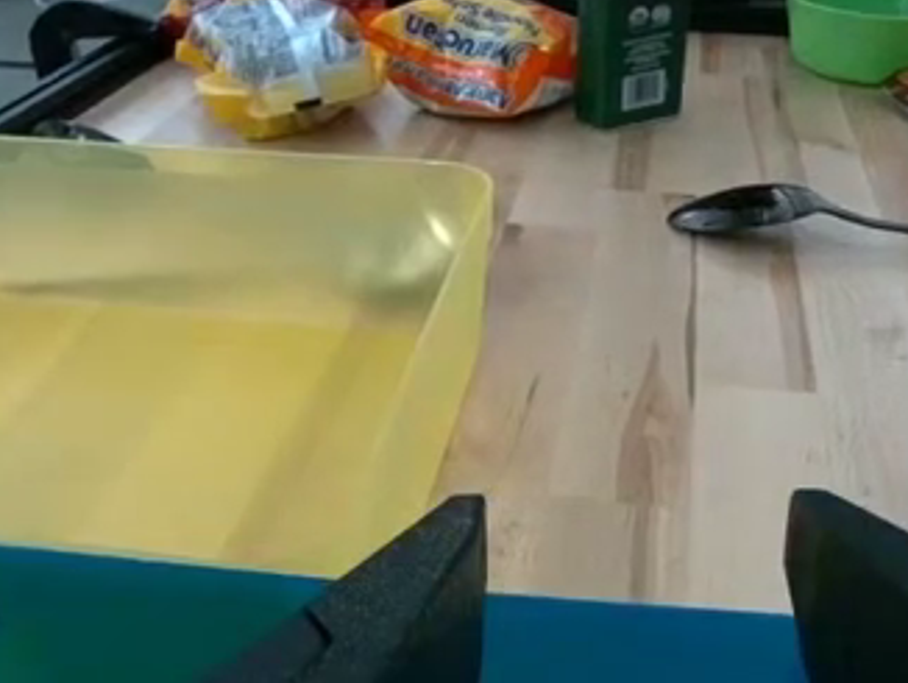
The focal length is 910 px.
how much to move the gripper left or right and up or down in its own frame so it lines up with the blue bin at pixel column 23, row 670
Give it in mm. 118 millimetres to the left and 63 millimetres down.
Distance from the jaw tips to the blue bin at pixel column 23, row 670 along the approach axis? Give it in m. About 0.052 metres.
